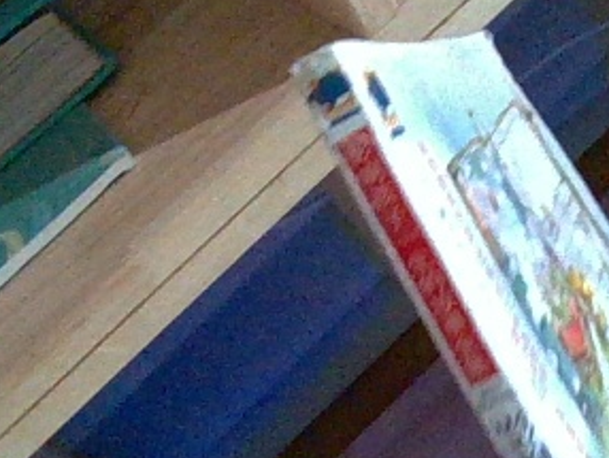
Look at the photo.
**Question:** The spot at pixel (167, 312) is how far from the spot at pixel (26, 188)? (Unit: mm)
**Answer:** 87 mm.

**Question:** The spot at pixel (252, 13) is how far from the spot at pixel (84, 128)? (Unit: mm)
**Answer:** 88 mm.

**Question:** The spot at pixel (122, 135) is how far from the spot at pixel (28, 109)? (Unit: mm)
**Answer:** 47 mm.

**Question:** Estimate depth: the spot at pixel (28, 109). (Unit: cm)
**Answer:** 39 cm.

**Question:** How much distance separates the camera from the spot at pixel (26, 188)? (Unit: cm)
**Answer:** 37 cm.

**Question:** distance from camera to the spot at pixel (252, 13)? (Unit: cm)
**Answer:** 39 cm.

